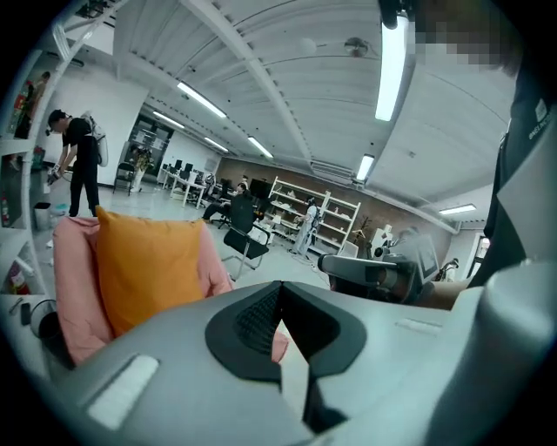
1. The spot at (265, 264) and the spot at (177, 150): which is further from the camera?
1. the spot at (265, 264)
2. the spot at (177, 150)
2
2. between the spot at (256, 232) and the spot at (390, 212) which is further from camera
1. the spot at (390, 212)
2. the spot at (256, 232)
1
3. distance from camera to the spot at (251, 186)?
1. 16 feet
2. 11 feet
1
